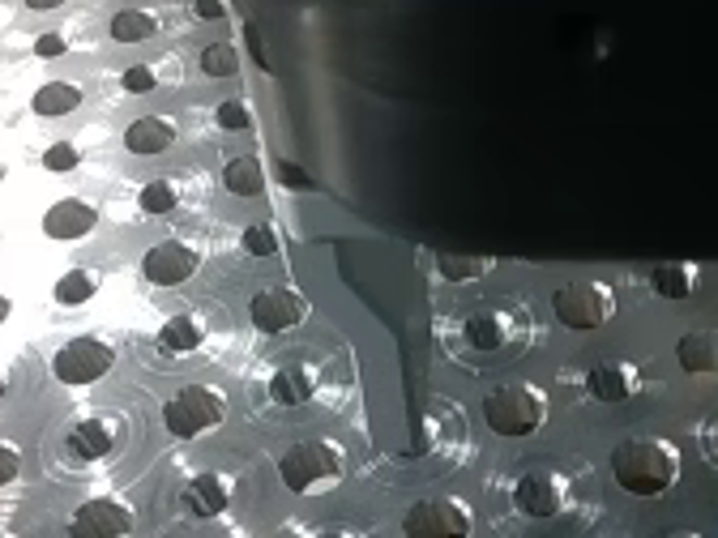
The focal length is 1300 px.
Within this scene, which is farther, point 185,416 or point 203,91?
point 203,91

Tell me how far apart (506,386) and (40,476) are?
0.213 ft

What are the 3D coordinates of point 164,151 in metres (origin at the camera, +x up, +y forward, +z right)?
(0.019, 0.222, -0.031)

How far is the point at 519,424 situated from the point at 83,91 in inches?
4.00

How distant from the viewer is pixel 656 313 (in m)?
0.183

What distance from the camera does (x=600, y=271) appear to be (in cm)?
18.9

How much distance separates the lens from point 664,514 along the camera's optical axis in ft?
0.533

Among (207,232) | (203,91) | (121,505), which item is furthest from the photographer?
(203,91)

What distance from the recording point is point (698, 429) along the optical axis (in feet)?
0.555

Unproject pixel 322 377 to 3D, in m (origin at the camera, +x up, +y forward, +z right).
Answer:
(-0.016, 0.187, -0.005)

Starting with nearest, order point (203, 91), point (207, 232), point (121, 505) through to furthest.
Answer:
point (121, 505)
point (207, 232)
point (203, 91)

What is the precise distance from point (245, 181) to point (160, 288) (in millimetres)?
24

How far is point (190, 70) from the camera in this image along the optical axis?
0.233 metres

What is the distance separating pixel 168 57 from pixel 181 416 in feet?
0.243

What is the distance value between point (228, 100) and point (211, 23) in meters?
0.020

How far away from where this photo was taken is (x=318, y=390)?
0.186m

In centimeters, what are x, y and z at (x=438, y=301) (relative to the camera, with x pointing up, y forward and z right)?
(-0.5, 19.2, 1.2)

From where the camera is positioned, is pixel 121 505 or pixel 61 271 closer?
pixel 121 505

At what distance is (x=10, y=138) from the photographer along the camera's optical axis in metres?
0.230

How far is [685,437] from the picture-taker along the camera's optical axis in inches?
6.65

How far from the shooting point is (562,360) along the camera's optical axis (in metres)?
0.181

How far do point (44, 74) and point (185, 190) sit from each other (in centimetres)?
4.1
